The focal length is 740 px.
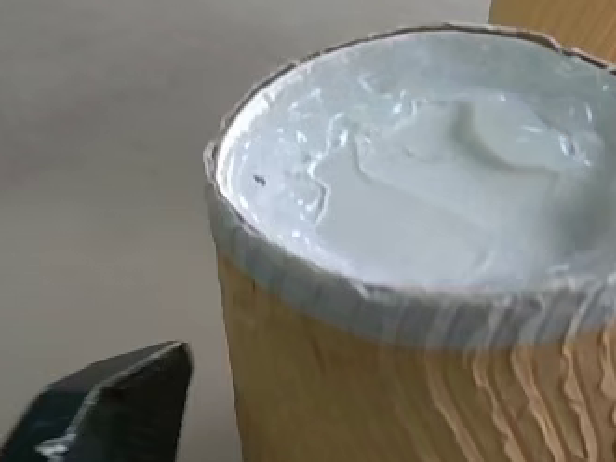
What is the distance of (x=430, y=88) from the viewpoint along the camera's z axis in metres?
0.092

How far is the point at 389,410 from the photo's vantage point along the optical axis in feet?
0.221

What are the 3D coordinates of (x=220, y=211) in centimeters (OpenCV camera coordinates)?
(-0.9, -0.2, 7.6)

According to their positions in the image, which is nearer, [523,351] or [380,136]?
[523,351]

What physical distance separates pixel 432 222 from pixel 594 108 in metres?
0.029

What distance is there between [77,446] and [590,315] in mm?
49

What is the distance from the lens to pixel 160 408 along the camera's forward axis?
0.295 feet

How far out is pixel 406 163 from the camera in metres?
0.082

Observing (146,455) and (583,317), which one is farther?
(146,455)

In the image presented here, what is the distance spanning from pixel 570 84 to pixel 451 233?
32mm

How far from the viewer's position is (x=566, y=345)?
0.063 m

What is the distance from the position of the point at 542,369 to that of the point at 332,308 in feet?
0.065

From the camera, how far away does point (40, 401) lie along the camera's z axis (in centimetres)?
7.5

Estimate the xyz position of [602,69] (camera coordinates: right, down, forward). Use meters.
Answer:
(0.037, -0.020, 0.089)

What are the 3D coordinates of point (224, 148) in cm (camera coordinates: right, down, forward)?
(-0.9, -0.9, 8.4)

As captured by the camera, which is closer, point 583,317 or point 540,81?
point 583,317

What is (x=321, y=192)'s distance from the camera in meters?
0.078

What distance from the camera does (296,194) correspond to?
0.078m

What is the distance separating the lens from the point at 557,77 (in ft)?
0.295

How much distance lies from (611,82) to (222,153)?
1.88 inches

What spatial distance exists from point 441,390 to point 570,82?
0.046 meters
